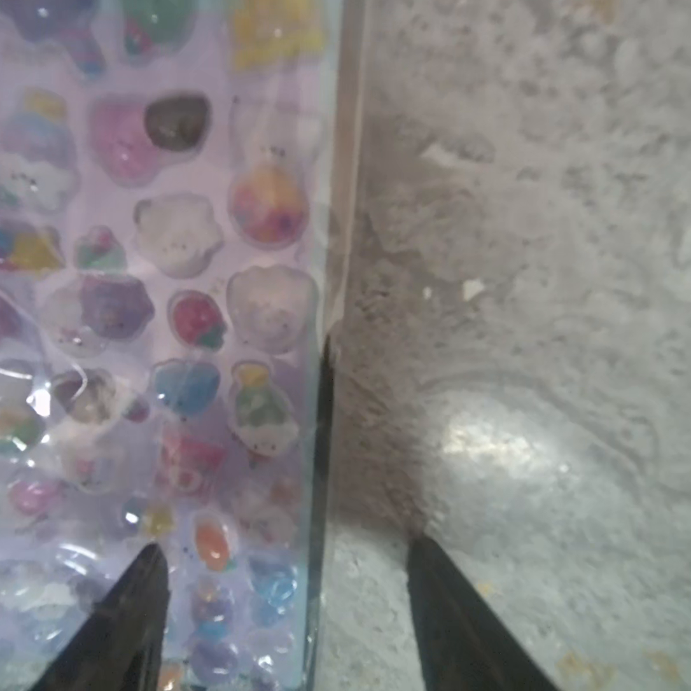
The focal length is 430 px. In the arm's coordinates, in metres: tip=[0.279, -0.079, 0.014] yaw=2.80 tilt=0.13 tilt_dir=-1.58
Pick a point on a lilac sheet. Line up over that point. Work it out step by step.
Lilac sheet: at (85, 259)
Spot straight below the gripper: (289, 551)
Error right in the picture ≈ -0.036 m
Error up in the picture ≈ 0.063 m
Picture right, in the arm's axes = (cos(yaw), sin(yaw)) = (cos(2.80), sin(2.80)) = (-0.942, 0.335)
Picture up, in the arm's axes = (-sin(yaw), cos(yaw)) = (-0.335, -0.942)
Move = error right × picture right + error up × picture up = -0.036 × (-0.942, 0.335) + 0.063 × (-0.335, -0.942) = (0.013, -0.071) m
New position = tip + move = (0.279, -0.079) + (0.013, -0.071) = (0.292, -0.150) m
Distance to move = √(0.013² + (-0.071)²) = 0.072 m
Lined up to begin with (within 0.02 m)? 0.072 ≥ 0.02, so no
